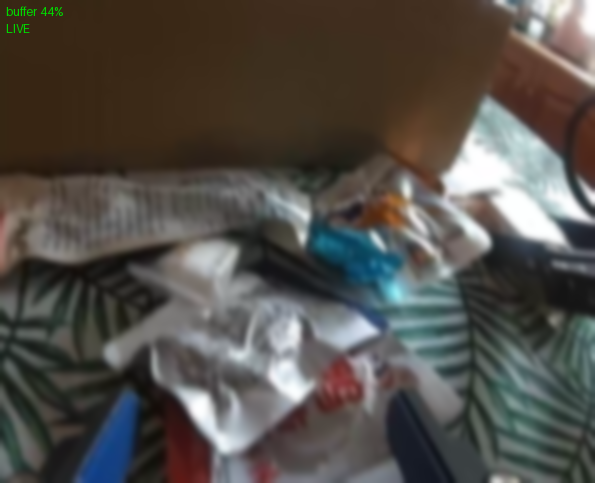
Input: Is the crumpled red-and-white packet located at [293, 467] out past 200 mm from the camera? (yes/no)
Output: No.
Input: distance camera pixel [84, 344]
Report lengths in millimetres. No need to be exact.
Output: About 143 mm.
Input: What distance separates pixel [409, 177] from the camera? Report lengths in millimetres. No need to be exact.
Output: About 227 mm.
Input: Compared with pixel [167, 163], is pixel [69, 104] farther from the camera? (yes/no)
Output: No.
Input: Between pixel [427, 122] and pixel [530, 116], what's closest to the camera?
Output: Pixel [427, 122].
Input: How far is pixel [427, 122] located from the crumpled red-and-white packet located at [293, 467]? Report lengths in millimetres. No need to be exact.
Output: About 210 mm.
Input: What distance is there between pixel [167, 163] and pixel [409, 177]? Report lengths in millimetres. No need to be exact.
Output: About 128 mm.
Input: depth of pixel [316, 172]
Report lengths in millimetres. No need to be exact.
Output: About 255 mm.
